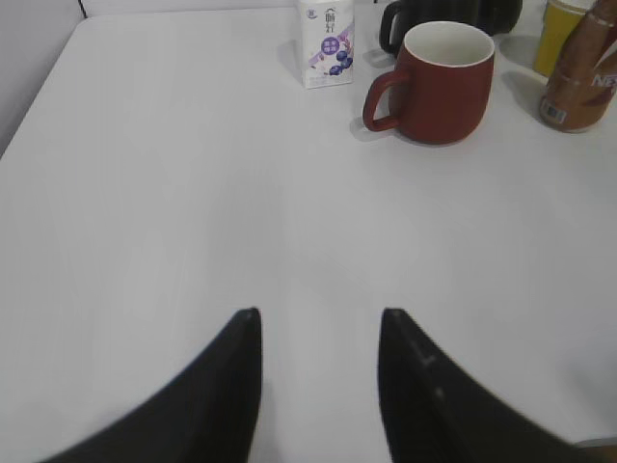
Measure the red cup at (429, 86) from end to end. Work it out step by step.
Physical span ≈ 11.2 cm
Opposite edges: (417, 140), (444, 21)
Span in pixels = √((444 − 417)² + (140 − 21)²) = 122 px
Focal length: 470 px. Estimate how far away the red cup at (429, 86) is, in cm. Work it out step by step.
Distance = focal length × physical span / span in pixels = 470 × 11.2 / 122 = 43.1 cm
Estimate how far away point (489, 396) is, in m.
0.08
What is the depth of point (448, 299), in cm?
33.5
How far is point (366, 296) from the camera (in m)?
0.34
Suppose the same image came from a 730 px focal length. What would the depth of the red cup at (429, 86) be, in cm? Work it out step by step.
Distance = focal length × physical span / span in pixels = 730 × 11.2 / 122 = 67.0 cm
